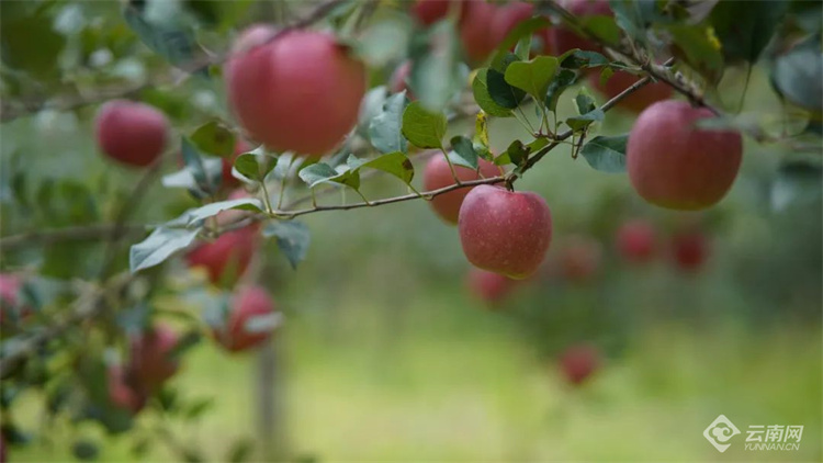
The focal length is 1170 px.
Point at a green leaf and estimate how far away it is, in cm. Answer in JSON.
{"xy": [162, 37], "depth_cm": 79.1}
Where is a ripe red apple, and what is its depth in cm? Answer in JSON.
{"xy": [294, 89], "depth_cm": 66.5}
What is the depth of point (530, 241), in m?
0.72
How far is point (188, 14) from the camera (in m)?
0.80
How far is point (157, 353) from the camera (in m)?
1.16
